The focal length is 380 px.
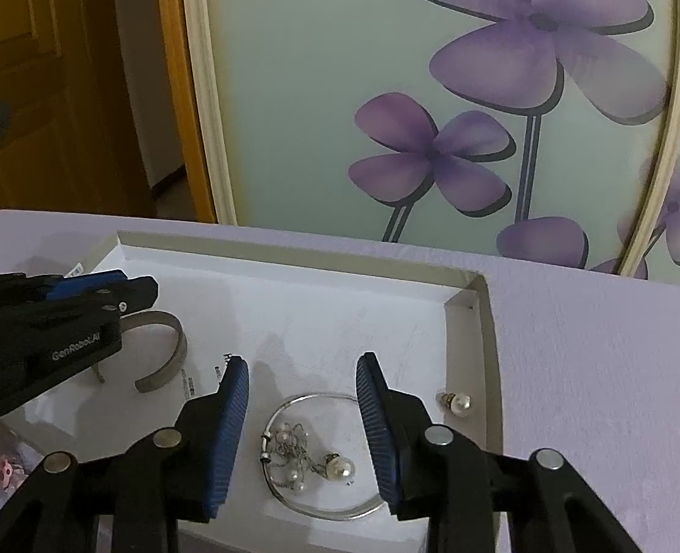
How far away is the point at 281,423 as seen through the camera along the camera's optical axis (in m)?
0.18

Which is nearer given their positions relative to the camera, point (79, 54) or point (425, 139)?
point (425, 139)

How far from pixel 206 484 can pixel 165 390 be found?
15.3 centimetres

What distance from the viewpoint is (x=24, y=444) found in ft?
0.48

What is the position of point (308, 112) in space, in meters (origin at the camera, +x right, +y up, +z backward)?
(-0.047, 0.267, -0.574)

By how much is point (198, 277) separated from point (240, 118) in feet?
1.43

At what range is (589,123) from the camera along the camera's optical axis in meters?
0.47

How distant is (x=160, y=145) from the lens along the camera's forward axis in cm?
191.9

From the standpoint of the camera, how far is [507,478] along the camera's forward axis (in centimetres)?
6.5

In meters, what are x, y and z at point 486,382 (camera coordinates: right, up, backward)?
(0.078, -0.056, -0.185)

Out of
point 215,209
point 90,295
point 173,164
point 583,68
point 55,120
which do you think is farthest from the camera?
point 173,164

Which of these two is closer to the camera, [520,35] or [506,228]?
[520,35]

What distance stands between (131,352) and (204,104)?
20.22 inches

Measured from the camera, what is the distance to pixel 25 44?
2.620ft

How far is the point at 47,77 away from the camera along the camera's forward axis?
954mm

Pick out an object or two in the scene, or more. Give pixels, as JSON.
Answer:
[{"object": "grey cuff bracelet", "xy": [175, 356]}, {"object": "purple table", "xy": [639, 392]}, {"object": "thin silver bangle", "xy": [324, 508]}, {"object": "little pearl chain", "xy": [294, 444]}]

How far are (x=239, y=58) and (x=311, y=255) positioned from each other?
1.512 ft

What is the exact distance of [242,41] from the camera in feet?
1.68
